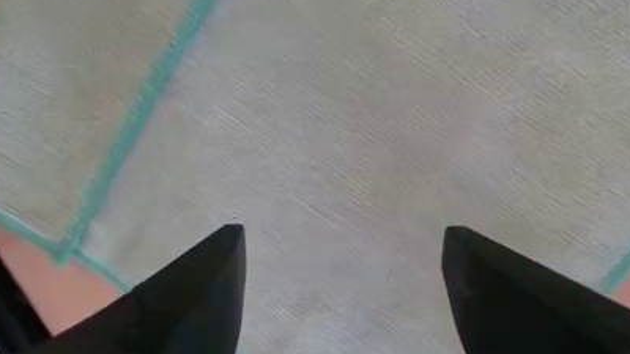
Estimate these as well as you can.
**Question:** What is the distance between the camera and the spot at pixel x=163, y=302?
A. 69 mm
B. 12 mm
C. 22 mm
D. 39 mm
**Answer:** A.

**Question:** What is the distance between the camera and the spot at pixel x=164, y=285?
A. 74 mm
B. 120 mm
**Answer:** A.

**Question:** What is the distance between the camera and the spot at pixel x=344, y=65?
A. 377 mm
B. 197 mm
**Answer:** B.

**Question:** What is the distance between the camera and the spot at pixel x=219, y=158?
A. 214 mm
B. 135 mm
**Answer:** A.

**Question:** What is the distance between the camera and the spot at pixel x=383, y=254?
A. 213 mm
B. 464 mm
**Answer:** A.

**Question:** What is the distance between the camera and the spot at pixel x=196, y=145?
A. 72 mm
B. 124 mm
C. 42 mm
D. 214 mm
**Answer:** D.

